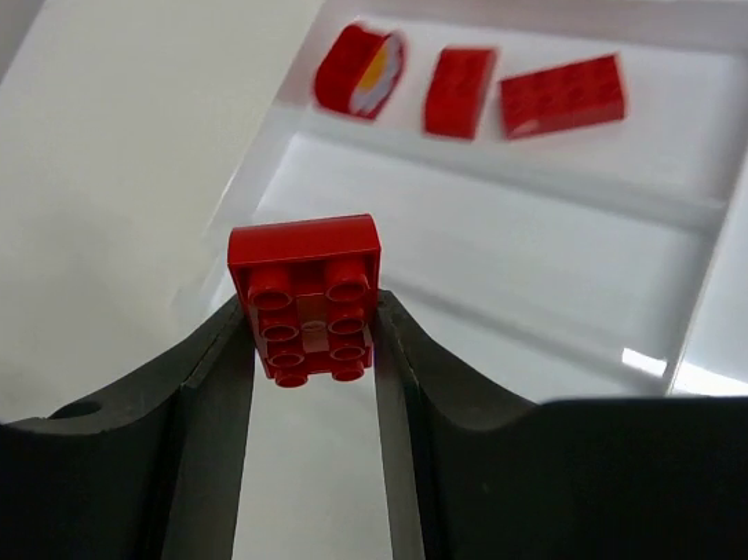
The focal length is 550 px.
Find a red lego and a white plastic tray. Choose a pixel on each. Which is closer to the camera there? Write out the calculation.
Red lego: pixel (306, 274), depth ≈ 12.2 cm
White plastic tray: pixel (550, 256), depth ≈ 28.7 cm
Depths: 12.2 < 28.7
Answer: red lego
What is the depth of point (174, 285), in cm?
39.0
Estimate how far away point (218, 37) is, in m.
0.46
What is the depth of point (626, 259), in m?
0.27
